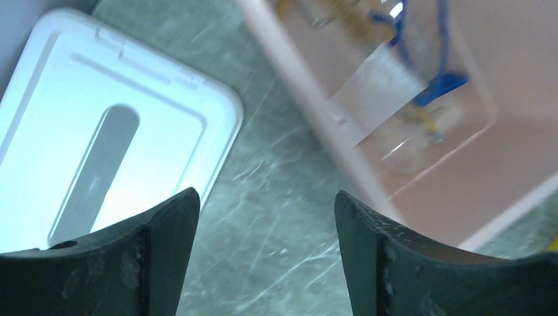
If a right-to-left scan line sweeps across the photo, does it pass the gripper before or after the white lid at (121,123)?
Before
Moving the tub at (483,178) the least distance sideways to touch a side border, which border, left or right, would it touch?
Right
